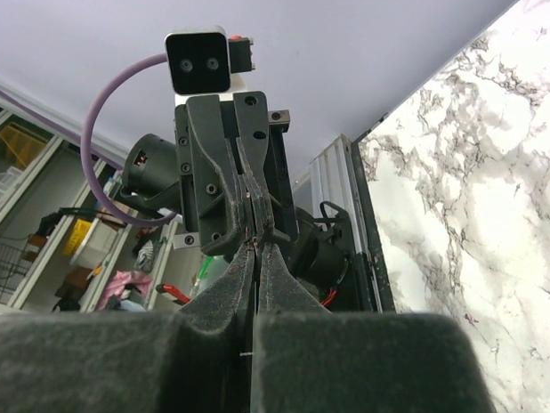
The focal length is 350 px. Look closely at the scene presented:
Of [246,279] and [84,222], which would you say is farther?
[84,222]

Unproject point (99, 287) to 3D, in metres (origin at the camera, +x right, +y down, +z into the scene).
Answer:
(-0.997, 0.456, 1.968)

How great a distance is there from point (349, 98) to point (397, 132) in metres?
0.13

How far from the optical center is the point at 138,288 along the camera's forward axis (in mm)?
2084

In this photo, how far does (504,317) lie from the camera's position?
296mm

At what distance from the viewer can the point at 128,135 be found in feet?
2.24

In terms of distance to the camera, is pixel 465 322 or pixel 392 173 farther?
pixel 392 173

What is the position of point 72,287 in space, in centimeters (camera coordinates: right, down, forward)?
(-120.1, 48.3, 205.6)

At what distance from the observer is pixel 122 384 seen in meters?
0.03

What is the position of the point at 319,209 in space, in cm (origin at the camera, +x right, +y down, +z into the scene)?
(7.8, 0.5, 62.1)

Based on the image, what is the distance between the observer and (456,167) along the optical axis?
1.355ft

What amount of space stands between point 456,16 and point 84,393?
2.106ft

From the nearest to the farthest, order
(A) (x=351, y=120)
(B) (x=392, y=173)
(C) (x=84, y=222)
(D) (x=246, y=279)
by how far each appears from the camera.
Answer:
(D) (x=246, y=279) → (B) (x=392, y=173) → (A) (x=351, y=120) → (C) (x=84, y=222)

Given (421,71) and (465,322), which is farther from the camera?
(421,71)

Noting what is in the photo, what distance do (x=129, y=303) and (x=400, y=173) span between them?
71.45 inches

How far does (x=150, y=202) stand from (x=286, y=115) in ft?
0.48

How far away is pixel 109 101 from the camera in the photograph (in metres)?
0.63

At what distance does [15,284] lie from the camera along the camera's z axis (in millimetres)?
1843

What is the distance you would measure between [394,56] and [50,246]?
2.06m

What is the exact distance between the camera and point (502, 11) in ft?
1.65

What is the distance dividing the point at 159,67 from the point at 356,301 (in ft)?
1.58

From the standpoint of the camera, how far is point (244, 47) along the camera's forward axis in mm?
247

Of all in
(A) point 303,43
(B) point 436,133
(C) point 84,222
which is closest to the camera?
(B) point 436,133
